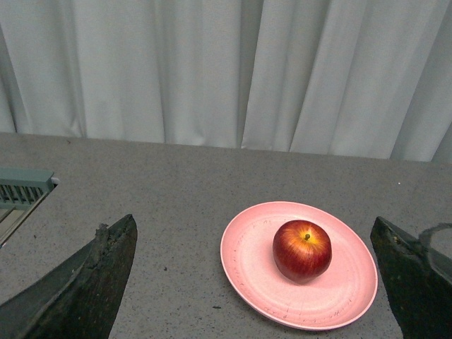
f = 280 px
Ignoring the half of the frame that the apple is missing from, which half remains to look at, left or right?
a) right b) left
a

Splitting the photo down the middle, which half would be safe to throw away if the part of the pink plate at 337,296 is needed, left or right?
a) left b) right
a

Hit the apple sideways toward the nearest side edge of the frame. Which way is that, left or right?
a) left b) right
b

